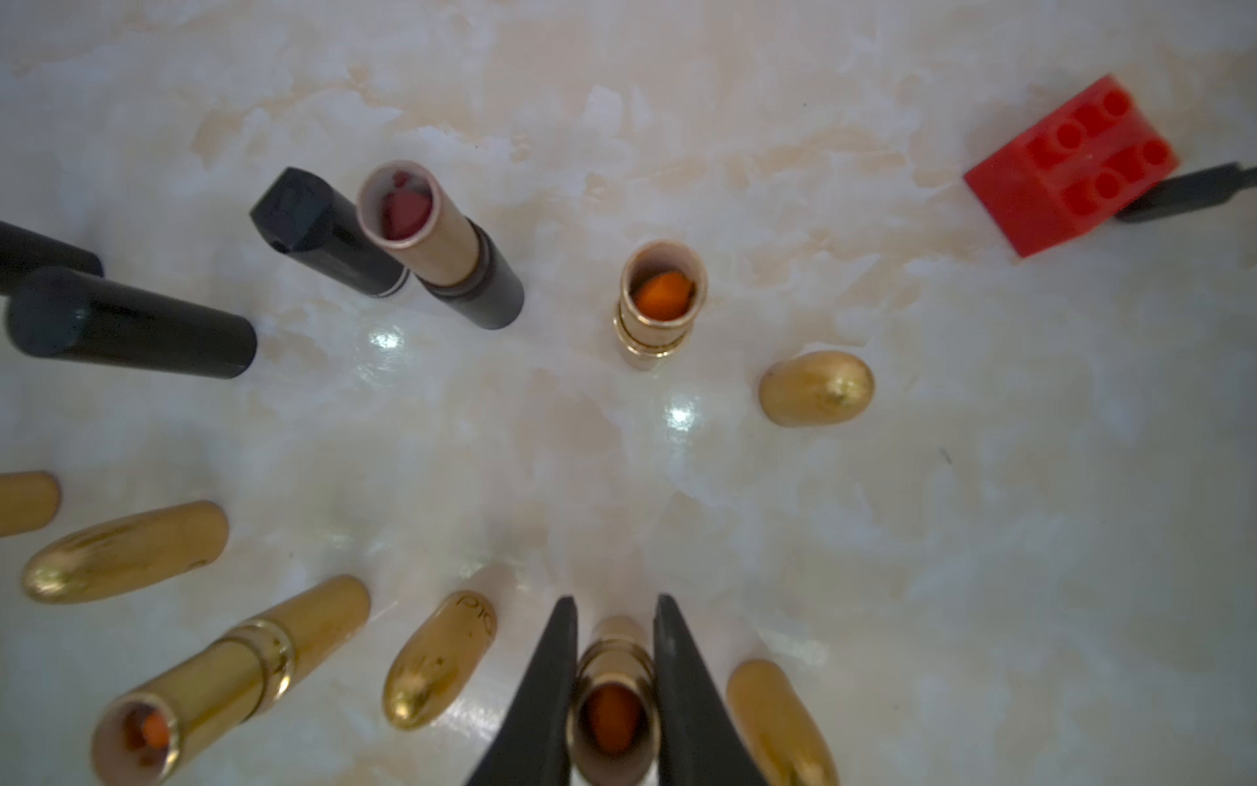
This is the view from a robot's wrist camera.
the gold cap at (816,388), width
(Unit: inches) Around 0.7 in across.
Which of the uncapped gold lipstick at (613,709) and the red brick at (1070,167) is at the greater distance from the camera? The red brick is deeper.
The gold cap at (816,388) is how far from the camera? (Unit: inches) About 4.2 in from the camera.
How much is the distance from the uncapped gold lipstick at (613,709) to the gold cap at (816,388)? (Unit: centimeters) I get 7.7 cm.
